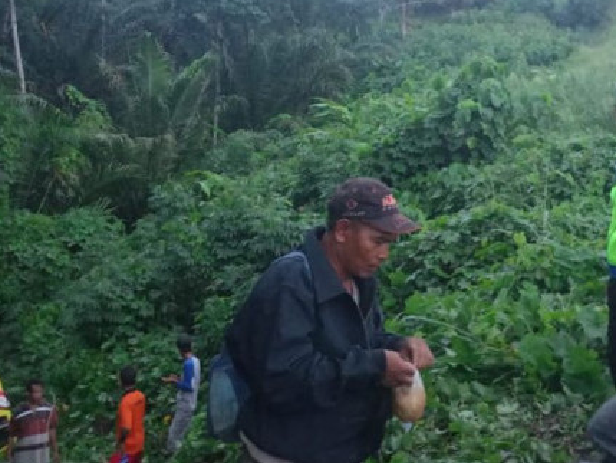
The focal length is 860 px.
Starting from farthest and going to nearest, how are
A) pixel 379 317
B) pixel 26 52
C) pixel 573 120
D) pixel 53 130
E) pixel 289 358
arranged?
pixel 26 52 → pixel 53 130 → pixel 573 120 → pixel 379 317 → pixel 289 358

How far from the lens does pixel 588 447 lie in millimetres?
4429

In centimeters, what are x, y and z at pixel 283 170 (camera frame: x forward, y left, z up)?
(1393, 39, 98)

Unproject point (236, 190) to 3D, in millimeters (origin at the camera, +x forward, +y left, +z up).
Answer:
(11936, 977, 562)

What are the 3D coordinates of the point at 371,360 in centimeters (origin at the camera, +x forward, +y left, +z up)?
(253, -19, -38)

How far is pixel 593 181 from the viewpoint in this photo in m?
9.93

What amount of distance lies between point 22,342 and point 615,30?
27.1 metres

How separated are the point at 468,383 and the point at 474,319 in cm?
82

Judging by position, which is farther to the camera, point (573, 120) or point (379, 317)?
point (573, 120)

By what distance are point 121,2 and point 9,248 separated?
12718 millimetres

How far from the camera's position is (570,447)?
444 cm

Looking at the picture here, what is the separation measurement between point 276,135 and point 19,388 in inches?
362

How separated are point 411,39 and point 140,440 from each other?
22.8 m

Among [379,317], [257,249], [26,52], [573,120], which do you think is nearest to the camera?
[379,317]

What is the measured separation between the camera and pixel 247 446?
271 cm

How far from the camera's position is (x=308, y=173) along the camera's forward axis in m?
12.8

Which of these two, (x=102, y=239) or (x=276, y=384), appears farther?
(x=102, y=239)

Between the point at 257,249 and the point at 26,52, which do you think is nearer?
the point at 257,249

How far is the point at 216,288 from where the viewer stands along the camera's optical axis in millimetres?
9653

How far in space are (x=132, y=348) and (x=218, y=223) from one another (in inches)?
67.2

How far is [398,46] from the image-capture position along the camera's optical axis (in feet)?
86.3

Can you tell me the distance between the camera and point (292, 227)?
9740 millimetres

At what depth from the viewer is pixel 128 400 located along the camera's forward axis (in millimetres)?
6978
